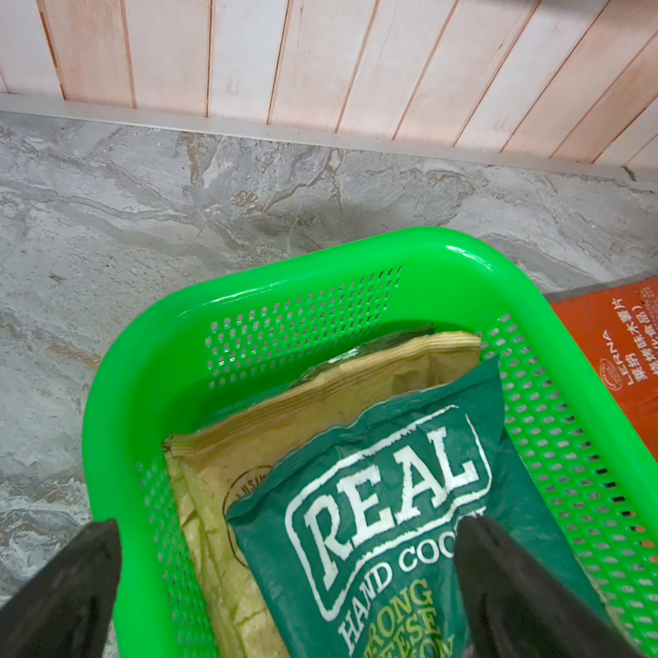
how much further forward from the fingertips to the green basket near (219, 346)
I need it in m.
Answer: Measured along the approach axis, the fingertips are short of the green basket near (219, 346) by 0.133m.
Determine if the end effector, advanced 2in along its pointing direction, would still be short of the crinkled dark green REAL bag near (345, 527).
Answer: yes
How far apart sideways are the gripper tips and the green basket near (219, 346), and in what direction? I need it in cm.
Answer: The sideways correction needed to align the end effector with the green basket near (219, 346) is 3.9cm to the left.
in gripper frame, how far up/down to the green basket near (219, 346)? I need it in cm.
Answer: In gripper coordinates, the vertical correction needed to align with the green basket near (219, 346) is 3.8cm down.
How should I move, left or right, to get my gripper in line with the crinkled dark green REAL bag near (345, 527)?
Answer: With respect to the fingers, the crinkled dark green REAL bag near (345, 527) is located on the right.
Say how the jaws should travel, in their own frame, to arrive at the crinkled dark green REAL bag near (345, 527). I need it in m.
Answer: In the end effector's own frame, reaching the crinkled dark green REAL bag near (345, 527) takes a move of 0.029m to the right, 0.100m down and 0.073m forward.
